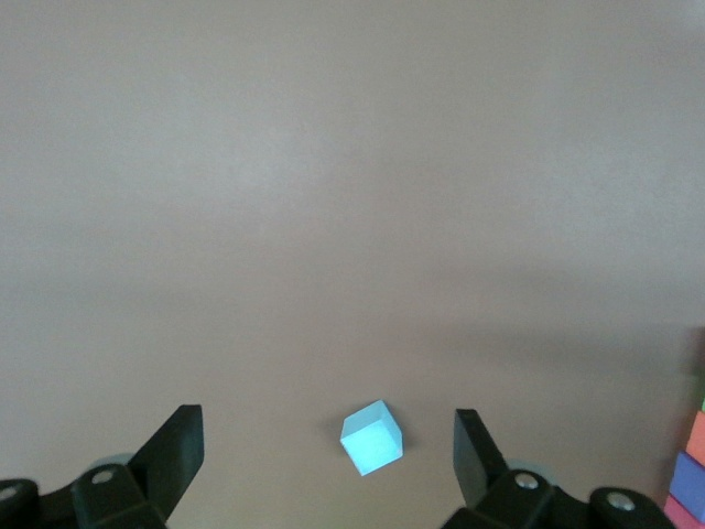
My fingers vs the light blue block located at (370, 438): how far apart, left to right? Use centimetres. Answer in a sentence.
I need to move sideways to line up with the light blue block located at (370, 438), and the move is 2.9 cm right.
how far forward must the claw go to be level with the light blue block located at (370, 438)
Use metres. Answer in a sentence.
In the gripper's forward direction, the gap from the tips to the light blue block located at (370, 438) measures 0.374 m.
